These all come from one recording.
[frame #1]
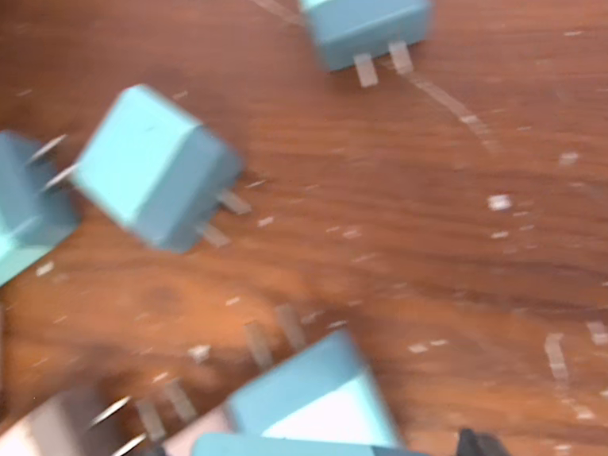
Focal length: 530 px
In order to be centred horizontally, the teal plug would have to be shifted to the right.
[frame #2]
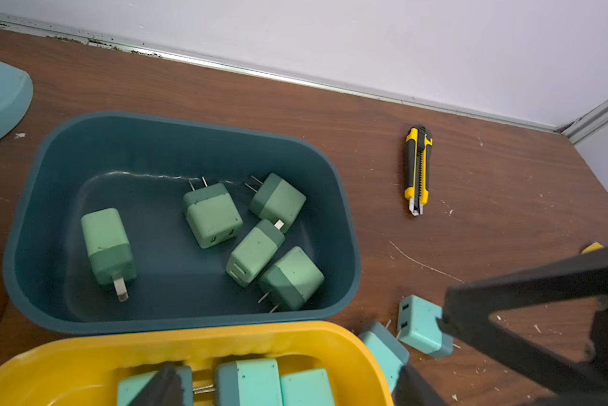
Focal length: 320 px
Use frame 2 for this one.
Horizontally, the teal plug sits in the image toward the left.
